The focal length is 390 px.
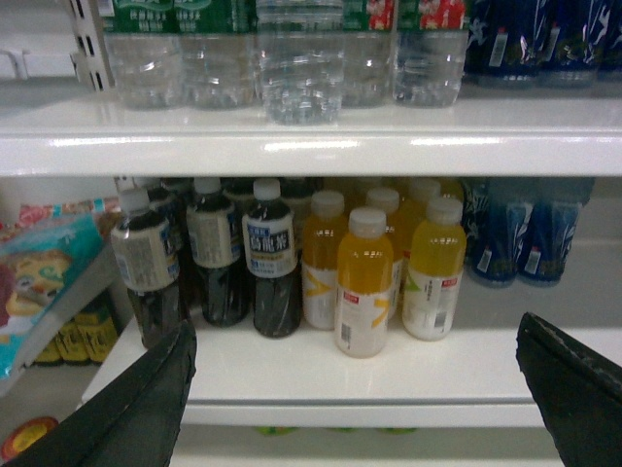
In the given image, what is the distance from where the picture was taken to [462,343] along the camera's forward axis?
50.4 cm

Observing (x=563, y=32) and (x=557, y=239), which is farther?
(x=557, y=239)

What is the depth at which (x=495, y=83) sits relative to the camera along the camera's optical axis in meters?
0.47

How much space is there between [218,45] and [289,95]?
0.311ft

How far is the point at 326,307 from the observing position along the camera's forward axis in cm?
49.9

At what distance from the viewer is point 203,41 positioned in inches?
12.75

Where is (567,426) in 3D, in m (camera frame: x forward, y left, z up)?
(0.083, -0.054, -0.040)

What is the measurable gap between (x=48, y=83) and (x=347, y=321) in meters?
0.58

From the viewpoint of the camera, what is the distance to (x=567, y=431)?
3.28 inches

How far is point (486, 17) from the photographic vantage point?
1.590 ft

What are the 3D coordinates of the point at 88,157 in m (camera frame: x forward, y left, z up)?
(0.283, 0.168, 0.062)

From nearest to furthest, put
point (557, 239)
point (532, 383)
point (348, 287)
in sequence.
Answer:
point (532, 383)
point (348, 287)
point (557, 239)

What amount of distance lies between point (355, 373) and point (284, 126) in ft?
1.00

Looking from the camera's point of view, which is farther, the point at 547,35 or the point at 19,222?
the point at 19,222

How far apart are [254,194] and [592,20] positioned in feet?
1.41

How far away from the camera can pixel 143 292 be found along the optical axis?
1.448ft

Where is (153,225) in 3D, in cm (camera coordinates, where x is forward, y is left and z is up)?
(42.1, 17.8, 1.8)

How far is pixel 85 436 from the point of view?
0.208 ft

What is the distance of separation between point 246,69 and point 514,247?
17.86 inches

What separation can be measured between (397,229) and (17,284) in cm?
45.7

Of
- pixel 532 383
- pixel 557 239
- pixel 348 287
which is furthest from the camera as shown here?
pixel 557 239

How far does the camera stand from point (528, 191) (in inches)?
21.45

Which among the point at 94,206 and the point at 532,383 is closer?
the point at 532,383
